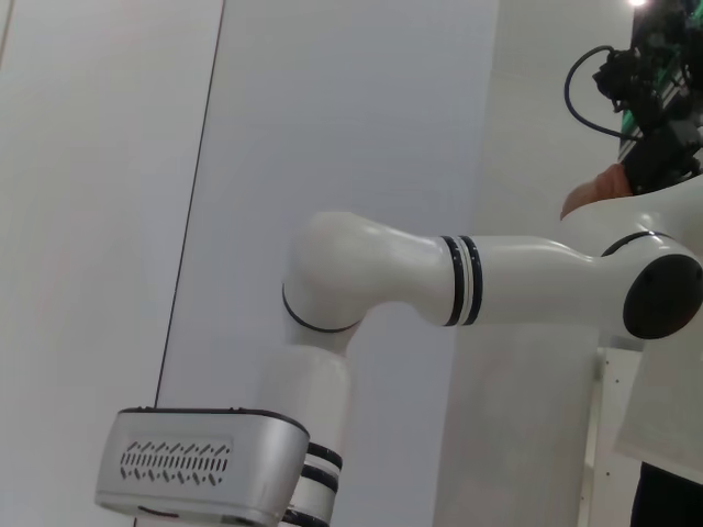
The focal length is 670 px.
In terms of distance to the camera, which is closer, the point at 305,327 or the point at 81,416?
the point at 305,327

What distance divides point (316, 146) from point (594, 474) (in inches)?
49.41

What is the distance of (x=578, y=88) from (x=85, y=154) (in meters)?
1.597

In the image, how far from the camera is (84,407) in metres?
0.716

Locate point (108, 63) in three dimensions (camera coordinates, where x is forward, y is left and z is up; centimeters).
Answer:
(69.3, 24.2, 20.9)

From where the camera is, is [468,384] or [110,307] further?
[468,384]

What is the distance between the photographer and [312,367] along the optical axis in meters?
0.479

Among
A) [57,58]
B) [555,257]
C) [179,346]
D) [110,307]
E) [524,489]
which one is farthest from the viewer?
[524,489]

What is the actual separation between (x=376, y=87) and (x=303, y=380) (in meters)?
0.553

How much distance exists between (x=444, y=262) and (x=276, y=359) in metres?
0.141

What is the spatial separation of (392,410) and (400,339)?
91mm

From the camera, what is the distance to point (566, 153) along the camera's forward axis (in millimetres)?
1901

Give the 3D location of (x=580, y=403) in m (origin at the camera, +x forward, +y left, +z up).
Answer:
(1.782, -0.624, -0.363)

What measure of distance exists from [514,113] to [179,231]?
133.9 centimetres

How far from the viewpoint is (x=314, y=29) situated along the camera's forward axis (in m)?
0.932

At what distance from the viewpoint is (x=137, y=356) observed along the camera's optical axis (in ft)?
2.661

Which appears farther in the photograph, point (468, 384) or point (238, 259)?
point (468, 384)

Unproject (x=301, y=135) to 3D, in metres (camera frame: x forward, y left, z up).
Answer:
(0.910, 0.058, 0.179)

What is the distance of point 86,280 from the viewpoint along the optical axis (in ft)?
2.264

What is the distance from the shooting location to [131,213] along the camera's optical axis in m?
0.762

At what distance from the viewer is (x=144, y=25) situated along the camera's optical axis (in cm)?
75.1

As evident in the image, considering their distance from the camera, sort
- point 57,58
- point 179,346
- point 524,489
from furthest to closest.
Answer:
1. point 524,489
2. point 179,346
3. point 57,58

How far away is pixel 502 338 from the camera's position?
5.965 ft
